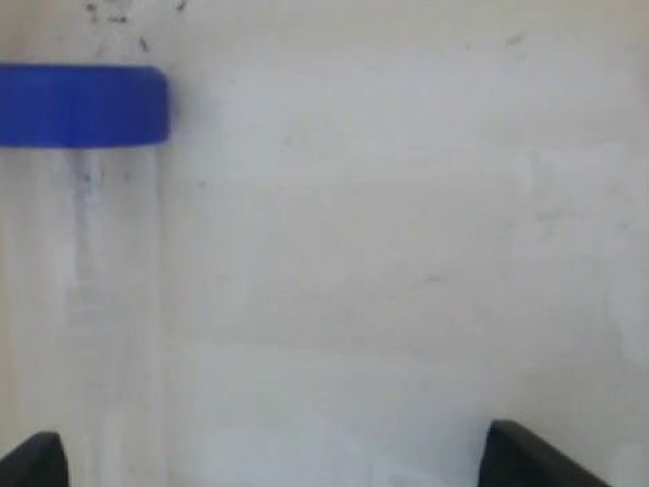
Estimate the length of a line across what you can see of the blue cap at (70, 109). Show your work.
Physical span ≈ 1.3 cm
Endpoints: (70, 65), (70, 147)
Apparent span = 147 - 65 = 82 px
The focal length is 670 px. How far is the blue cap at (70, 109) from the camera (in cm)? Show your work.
Depth = focal length × physical span / apparent span = 670 × 1.3 / 82 = 10.6 cm
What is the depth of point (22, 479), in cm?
9.8
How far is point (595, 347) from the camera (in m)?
0.127
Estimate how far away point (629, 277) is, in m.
0.123
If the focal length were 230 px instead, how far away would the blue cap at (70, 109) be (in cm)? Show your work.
Depth = focal length × physical span / apparent span = 230 × 1.3 / 82 = 3.6 cm
